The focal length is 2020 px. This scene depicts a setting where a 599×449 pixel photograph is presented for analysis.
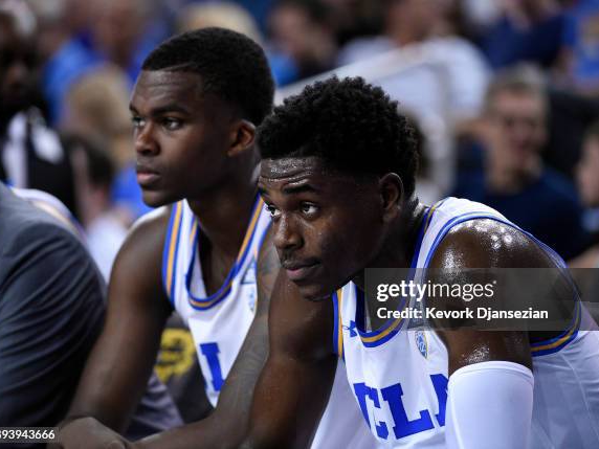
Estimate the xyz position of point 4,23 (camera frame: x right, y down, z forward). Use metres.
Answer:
(-1.39, -0.95, 9.51)

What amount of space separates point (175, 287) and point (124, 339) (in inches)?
10.3

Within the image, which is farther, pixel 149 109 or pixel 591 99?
pixel 591 99

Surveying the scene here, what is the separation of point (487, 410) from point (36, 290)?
94.0 inches

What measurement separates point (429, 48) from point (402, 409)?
9851 mm

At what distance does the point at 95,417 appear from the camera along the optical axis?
6252 millimetres

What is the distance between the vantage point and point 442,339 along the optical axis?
15.0ft

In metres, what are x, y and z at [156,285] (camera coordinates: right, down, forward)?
(-0.47, 0.20, 6.64)

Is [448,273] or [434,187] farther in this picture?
[434,187]

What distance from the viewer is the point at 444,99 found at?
13497 mm

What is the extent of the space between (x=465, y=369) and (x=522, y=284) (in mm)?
306

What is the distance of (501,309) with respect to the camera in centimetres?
443

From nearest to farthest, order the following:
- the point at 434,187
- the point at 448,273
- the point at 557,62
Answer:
the point at 448,273, the point at 434,187, the point at 557,62

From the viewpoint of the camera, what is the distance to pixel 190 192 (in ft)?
20.5

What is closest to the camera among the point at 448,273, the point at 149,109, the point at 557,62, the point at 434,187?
the point at 448,273

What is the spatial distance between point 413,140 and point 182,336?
8.51 ft

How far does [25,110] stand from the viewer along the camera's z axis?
10505 millimetres

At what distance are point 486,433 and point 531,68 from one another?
29.1 feet

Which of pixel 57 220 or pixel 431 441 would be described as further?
pixel 57 220

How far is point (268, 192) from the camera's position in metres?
4.87

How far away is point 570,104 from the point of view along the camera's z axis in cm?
1294

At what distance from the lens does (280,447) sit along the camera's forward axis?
17.6 feet

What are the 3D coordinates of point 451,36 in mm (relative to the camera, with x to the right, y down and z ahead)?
(1181, -1461, 15676)
